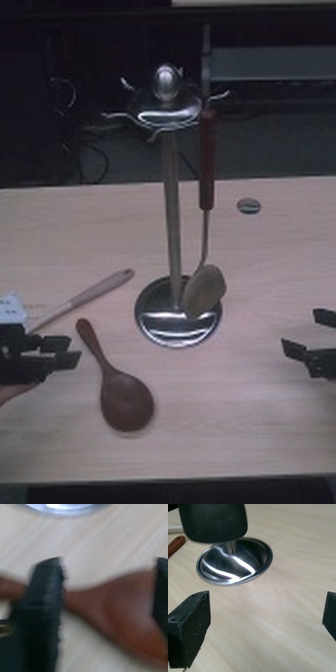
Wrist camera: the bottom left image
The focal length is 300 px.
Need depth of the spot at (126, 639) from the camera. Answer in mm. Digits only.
200
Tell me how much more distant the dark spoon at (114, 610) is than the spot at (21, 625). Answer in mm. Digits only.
130
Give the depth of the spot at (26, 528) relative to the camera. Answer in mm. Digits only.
236
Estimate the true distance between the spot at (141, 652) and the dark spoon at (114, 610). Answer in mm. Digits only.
31
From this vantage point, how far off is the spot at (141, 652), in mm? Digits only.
198
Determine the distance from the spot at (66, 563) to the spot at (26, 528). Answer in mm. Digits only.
44
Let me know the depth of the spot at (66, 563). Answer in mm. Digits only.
229
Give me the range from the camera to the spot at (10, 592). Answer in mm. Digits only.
196
